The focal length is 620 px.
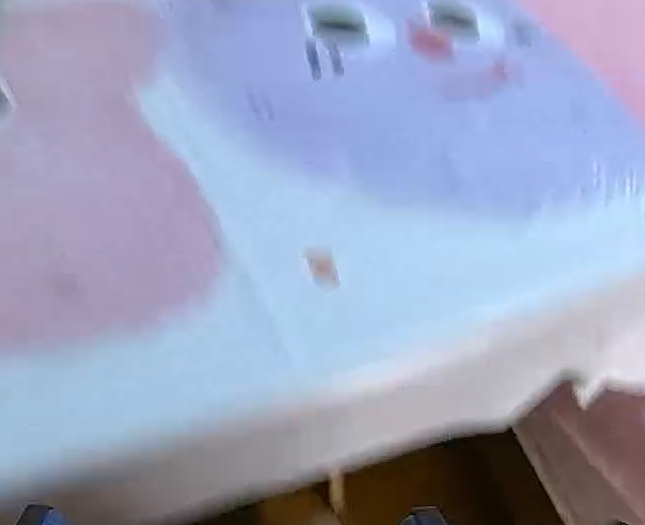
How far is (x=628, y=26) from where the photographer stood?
2.917 feet

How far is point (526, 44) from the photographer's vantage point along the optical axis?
0.437 meters

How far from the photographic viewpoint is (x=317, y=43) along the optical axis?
0.384 m

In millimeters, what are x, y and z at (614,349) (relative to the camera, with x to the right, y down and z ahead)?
(210, 54, 402)

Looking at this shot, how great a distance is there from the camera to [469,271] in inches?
11.41

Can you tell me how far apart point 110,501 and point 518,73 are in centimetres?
37.0

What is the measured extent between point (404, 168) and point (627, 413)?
0.322 m

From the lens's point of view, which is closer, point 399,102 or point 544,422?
point 399,102

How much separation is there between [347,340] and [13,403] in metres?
0.139

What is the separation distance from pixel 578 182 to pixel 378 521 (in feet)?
2.063

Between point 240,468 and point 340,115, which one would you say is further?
point 340,115

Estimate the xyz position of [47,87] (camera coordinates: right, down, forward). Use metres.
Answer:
(-0.155, -0.108, 0.325)

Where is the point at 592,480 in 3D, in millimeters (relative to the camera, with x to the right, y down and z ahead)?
(272, 199, 537)

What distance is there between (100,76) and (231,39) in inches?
3.45

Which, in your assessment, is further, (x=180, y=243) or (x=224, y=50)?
(x=224, y=50)

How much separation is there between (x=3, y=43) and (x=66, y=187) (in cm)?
15.4

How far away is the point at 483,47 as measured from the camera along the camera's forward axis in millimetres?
419

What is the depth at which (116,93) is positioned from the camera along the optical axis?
0.328 meters

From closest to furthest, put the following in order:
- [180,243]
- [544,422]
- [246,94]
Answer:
[180,243]
[246,94]
[544,422]

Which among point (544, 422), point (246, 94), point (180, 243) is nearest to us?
point (180, 243)

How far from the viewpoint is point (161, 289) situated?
255 millimetres

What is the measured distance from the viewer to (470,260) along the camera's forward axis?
29.4 cm

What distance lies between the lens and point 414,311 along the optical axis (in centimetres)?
27.1
